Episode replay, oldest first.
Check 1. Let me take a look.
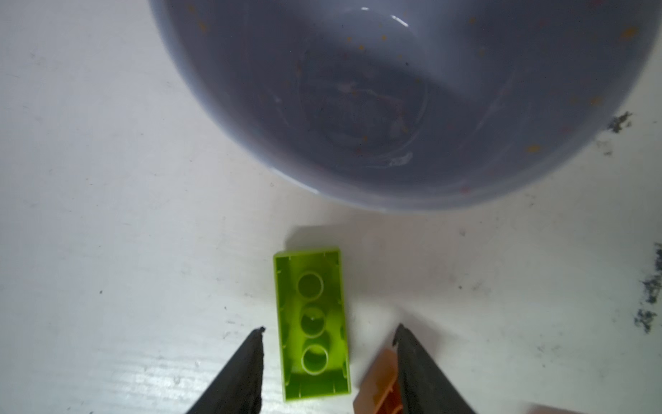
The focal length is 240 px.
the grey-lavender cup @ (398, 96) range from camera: 120 millimetres
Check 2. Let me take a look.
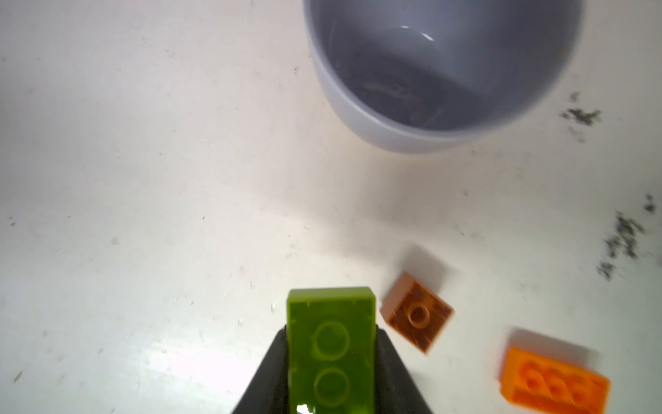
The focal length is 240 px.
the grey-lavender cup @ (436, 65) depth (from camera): 165 millimetres
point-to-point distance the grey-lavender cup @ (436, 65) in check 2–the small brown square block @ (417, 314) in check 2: 156 millimetres
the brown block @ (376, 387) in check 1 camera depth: 114 millimetres
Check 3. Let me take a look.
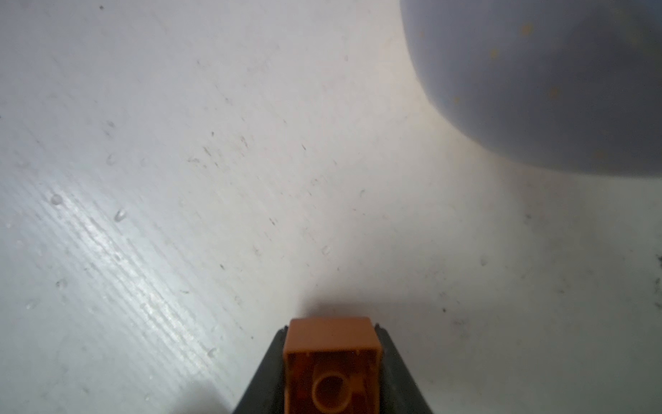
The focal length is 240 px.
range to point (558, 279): 115 millimetres
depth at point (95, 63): 93 millimetres
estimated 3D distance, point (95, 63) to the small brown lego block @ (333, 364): 138 millimetres
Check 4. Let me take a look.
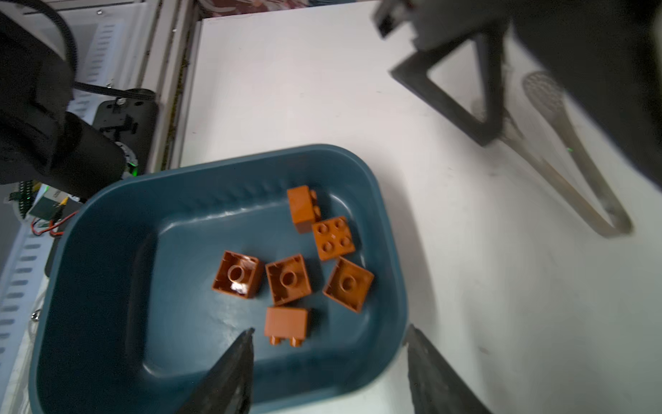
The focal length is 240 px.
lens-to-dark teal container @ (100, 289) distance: 200 millimetres
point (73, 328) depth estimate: 177 millimetres
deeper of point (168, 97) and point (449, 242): point (168, 97)
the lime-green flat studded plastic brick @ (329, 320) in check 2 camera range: 87 millimetres
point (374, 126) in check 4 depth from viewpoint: 279 millimetres
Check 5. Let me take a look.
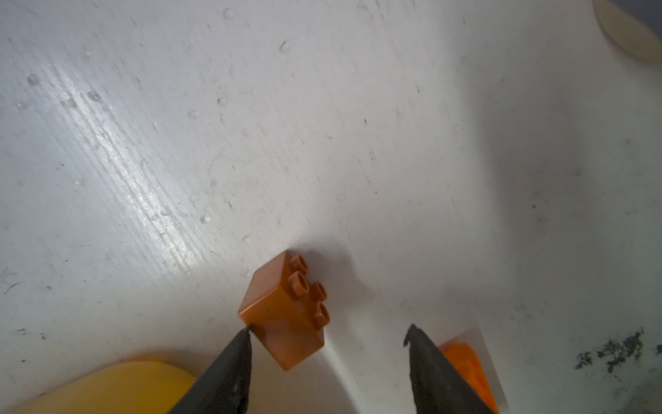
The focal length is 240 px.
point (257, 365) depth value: 133 millimetres
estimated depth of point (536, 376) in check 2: 164 millimetres
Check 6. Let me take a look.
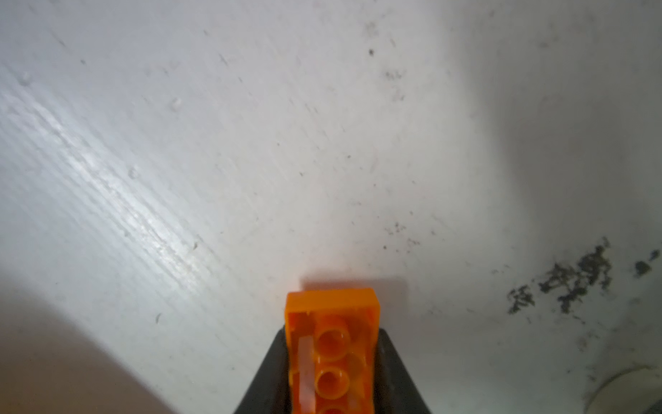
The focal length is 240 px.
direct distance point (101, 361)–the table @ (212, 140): 90 millimetres
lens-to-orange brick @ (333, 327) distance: 78 millimetres
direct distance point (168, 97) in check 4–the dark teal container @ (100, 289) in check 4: 225 millimetres
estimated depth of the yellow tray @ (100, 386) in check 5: 104 millimetres
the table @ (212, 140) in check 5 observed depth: 104 millimetres
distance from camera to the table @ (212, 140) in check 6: 76 millimetres
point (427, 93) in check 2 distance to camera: 168 millimetres
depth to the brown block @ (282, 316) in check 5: 93 millimetres
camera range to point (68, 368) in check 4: 168 millimetres
